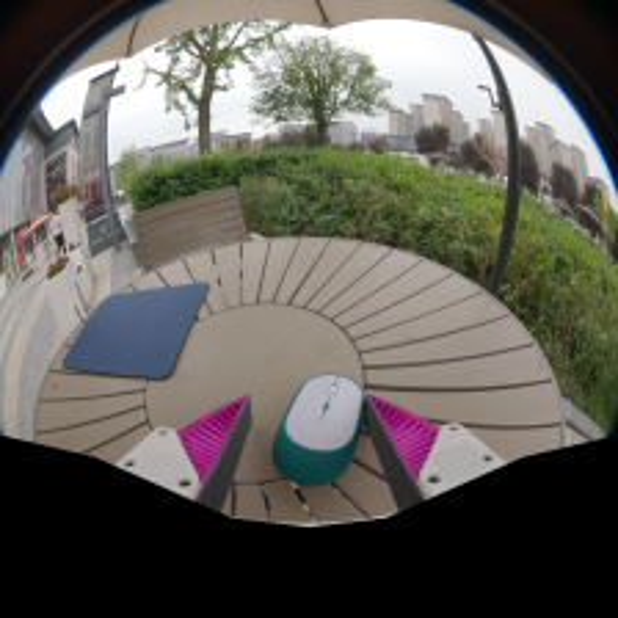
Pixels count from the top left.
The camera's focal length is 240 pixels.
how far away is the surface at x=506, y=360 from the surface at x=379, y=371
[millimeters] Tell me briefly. Measured in 3D, the distance from the surface at x=379, y=371 to the surface at x=506, y=360 is 174 millimeters.
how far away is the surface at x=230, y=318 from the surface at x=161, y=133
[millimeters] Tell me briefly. Measured in 3D, the distance from the surface at x=161, y=133 to the surface at x=230, y=318 is 5592 millimeters.
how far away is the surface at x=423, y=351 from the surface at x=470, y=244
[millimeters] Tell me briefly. Measured in 3D, the distance from the surface at x=470, y=244 to the surface at x=423, y=351 is 1261 millimeters.
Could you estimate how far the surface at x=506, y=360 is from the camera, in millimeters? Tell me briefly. Along the camera's viewing axis, the surface at x=506, y=360 is 216 millimeters out.
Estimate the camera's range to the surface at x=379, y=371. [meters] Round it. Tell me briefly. The depth of the surface at x=379, y=371 is 0.23 meters.
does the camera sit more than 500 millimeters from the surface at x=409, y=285 no
